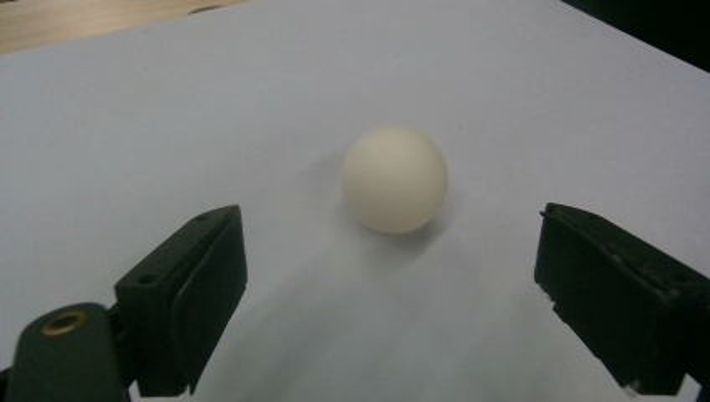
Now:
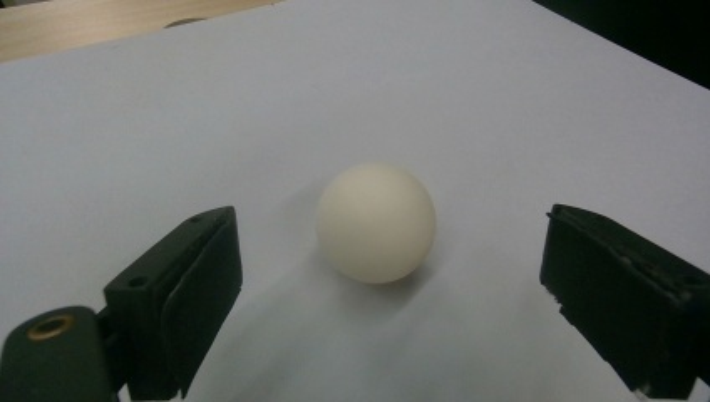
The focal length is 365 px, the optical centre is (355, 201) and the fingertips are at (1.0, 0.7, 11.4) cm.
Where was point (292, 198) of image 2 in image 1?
[313, 168]
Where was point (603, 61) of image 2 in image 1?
[605, 45]
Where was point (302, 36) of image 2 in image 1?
[316, 22]
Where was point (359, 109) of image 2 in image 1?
[373, 89]
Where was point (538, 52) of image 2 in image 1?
[541, 37]
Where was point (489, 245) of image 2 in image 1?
[496, 208]
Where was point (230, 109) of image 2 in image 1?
[250, 91]
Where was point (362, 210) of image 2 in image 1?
[384, 166]
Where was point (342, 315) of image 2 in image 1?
[363, 264]
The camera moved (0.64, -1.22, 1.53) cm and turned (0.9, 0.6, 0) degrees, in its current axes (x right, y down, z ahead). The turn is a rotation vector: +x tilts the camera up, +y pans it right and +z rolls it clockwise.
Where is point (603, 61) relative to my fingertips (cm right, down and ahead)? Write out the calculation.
In image 1: (605, 45)
Lens distortion: small
With the camera's turn undone = (605, 45) rotated by (-0.9, -0.6, 0) degrees = (598, 53)
Parallax in y = 53 - 61 = -8 px, too small to triangulate
Depth ≈ 26.7 cm
Right of the camera ≈ 18.4 cm
Down from the camera ≈ -10.4 cm
From the fingertips = (right, down, depth) - fingertips = (18.4, -10.4, 26.7) - (1.0, 0.7, 11.4) = (17.4, -11.1, 15.3) cm
If I closed now, would that point be between the fingertips? no
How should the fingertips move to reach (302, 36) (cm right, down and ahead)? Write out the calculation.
In image 1: (316, 22)
Lens distortion: small, but the shift is too small to rely on once the turn is undone
Depth ≈ 22.6 cm
Right of the camera = (x - centre x) · depth / focal length = (302 - 355) · 22.6 / 365 = -3.3 cm
Down from the camera = (y - centre y) · depth / focal length = (36 - 201) · 22.6 / 365 = -10.2 cm
From the fingertips = (right, down, depth) - fingertips = (-3.3, -10.2, 22.6) - (1.0, 0.7, 11.4) = (-4.3, -10.9, 11.2) cm
If I closed now, would that point be between the fingertips? no
